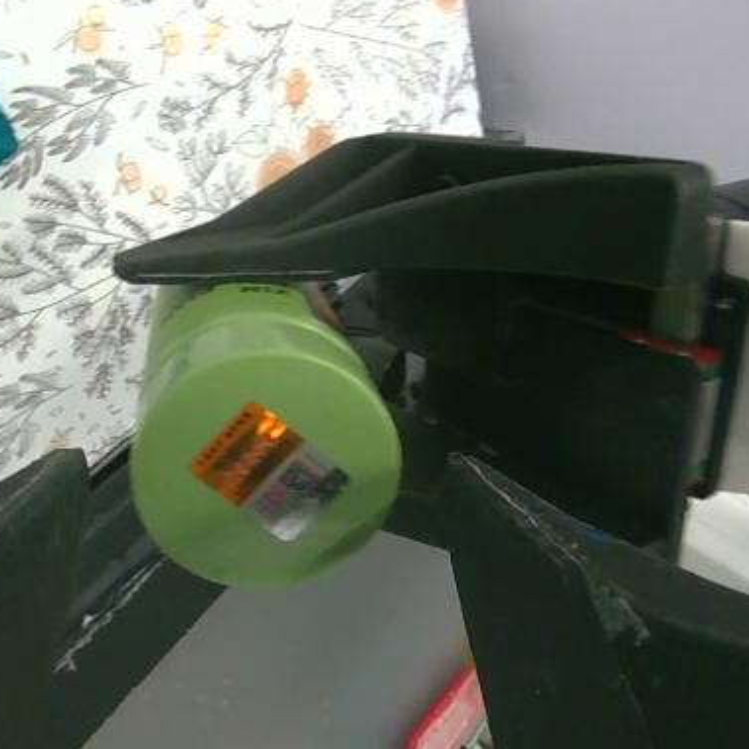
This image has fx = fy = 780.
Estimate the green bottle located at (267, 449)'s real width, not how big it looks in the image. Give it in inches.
~1.8 in
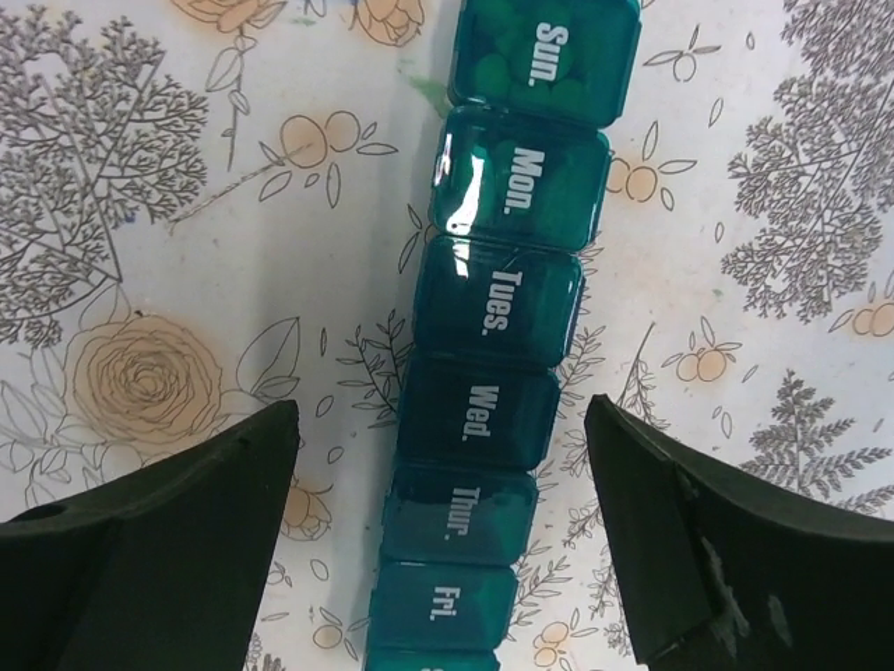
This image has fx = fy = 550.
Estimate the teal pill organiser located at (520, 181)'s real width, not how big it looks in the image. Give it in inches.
~1.1 in
